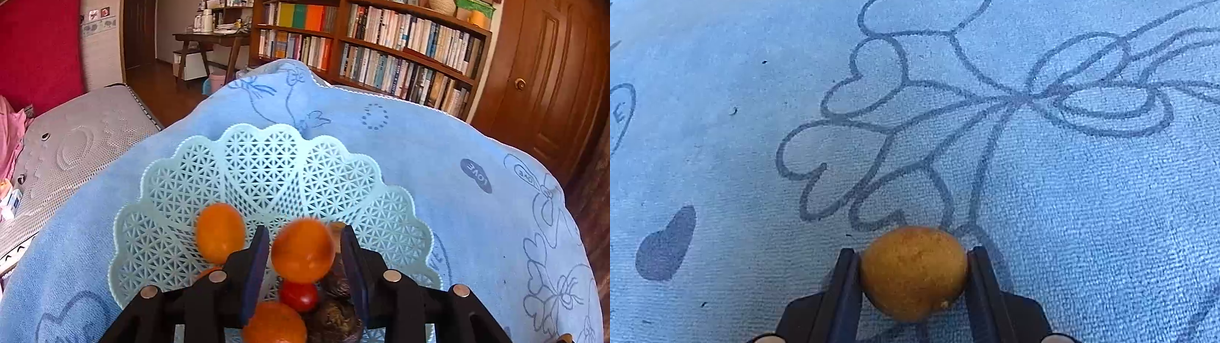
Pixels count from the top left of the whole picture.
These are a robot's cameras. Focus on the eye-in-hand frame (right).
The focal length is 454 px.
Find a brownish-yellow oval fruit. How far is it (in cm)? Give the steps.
Location: (914, 282)
Endpoints: (892, 230), (937, 312)
Size in pixels = √((937 − 892)² + (312 − 230)²) = 94 px
True size ≈ 2.5 cm
Distance = focal length × true size / size in pixels = 454 × 2.5 / 94 = 12.1 cm
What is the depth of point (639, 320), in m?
0.147
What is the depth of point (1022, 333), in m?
0.083
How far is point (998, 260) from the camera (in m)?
0.135
